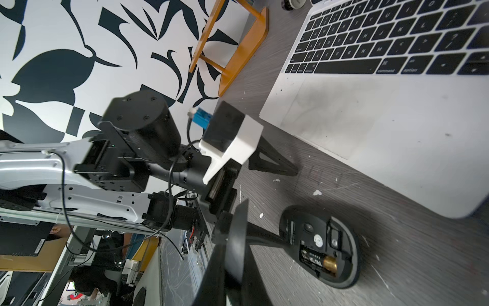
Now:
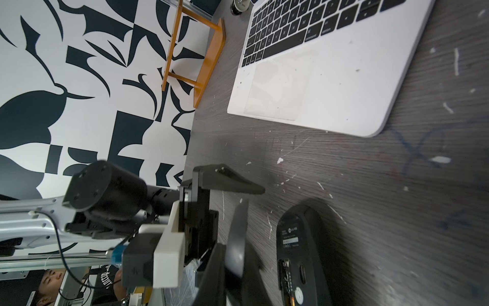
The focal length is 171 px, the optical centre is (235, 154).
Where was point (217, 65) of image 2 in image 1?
[252, 59]
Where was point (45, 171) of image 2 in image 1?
[66, 132]
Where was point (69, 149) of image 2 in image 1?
[91, 114]
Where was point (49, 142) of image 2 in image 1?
[72, 104]
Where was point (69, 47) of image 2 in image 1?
[103, 8]
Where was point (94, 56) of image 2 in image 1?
[127, 23]
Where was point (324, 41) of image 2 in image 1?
[404, 82]
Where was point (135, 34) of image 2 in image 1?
[171, 6]
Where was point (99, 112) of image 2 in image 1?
[123, 82]
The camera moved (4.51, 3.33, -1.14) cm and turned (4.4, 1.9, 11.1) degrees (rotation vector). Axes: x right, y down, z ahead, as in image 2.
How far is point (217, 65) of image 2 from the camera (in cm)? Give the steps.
Same point in image 1: (252, 59)
Lens distortion: small, but non-square pixels can throw off triangulation
Depth by eye ≈ 55.7 cm
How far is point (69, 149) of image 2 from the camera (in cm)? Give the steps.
Same point in image 1: (91, 114)
Lens distortion: small
With the camera's turn undone = (91, 114) rotated by (-4.4, -1.9, -11.1) degrees = (78, 156)
Parallax in x = 78 - 69 = 9 px, too small to triangulate
Depth by eye ≈ 61.5 cm
